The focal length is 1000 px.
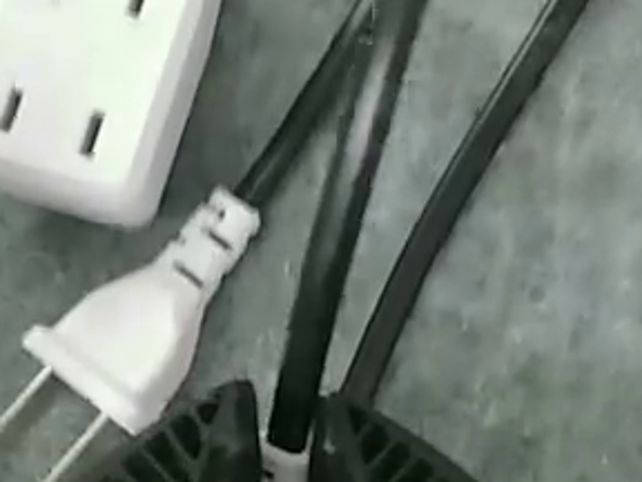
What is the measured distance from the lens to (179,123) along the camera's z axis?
0.520 ft

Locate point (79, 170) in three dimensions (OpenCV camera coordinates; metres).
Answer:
(-0.035, -0.010, 0.145)

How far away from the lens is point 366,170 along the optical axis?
5.00 inches

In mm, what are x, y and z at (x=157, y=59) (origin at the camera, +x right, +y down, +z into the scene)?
(-24, -26, 147)

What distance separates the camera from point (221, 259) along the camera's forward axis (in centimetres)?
15.8

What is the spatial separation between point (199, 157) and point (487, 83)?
0.158 feet

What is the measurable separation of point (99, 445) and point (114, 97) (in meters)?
0.06

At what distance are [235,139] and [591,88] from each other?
5.7cm

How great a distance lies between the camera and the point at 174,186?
16.6 cm

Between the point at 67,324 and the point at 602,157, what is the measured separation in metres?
0.09

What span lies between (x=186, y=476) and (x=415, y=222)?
0.200ft

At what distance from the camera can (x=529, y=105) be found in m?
0.16

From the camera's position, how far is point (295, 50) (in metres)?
0.17

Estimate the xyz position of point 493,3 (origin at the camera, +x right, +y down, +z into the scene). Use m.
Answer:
(0.028, -0.038, 0.160)

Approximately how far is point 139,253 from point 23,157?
0.03 metres

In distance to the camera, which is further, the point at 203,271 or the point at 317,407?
the point at 203,271

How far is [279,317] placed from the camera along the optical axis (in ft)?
0.53

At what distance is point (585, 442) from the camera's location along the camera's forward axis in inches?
5.91

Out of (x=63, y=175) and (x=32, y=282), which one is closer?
(x=63, y=175)

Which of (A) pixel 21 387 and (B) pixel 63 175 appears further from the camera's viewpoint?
(A) pixel 21 387

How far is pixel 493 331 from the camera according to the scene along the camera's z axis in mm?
154
